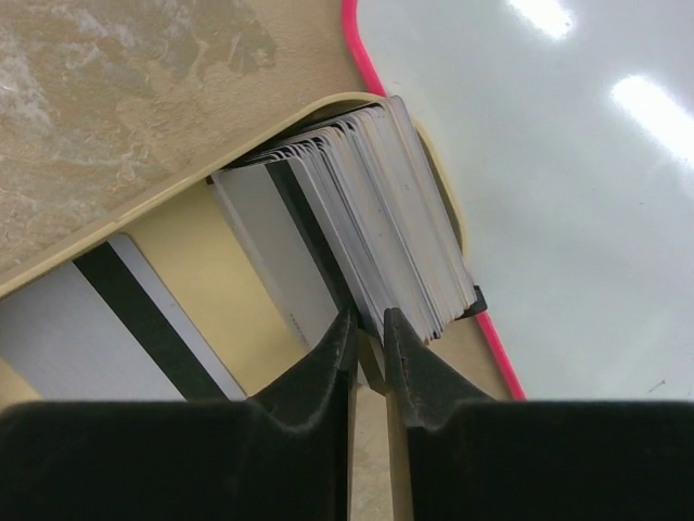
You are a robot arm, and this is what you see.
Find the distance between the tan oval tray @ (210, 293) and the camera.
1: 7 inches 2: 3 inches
1
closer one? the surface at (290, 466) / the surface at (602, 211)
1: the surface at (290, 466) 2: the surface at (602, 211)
1
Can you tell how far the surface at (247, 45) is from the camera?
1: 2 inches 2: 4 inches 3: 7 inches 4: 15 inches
3
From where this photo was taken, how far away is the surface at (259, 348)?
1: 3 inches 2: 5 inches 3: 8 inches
3
